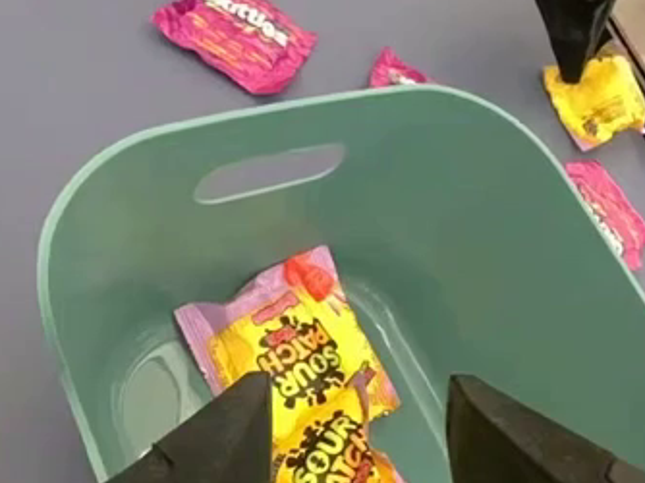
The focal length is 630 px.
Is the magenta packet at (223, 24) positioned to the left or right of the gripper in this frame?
left
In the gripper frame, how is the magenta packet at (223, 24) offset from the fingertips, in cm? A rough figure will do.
left by 6; up by 7; forward by 29
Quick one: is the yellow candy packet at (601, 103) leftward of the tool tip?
No
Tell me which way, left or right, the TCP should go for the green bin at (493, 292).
right
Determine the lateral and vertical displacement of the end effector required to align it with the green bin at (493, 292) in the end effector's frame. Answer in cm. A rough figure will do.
right by 7; down by 4
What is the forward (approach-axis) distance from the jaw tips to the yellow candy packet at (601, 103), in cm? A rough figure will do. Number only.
37
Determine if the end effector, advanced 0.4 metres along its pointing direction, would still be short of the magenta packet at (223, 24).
No
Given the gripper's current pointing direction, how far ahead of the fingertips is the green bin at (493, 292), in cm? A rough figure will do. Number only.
16
